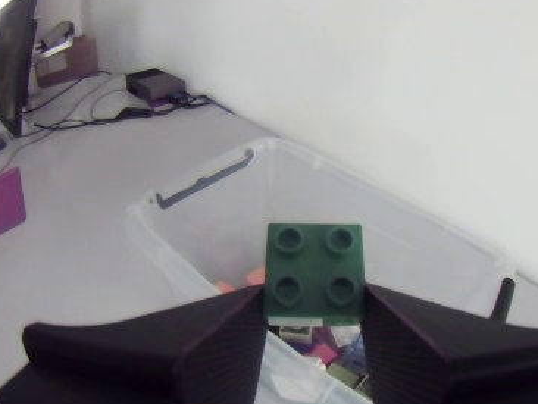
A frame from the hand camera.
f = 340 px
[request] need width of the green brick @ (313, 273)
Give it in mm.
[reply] I'd estimate 31mm.
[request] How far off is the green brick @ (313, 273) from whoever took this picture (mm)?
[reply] I'd estimate 103mm.
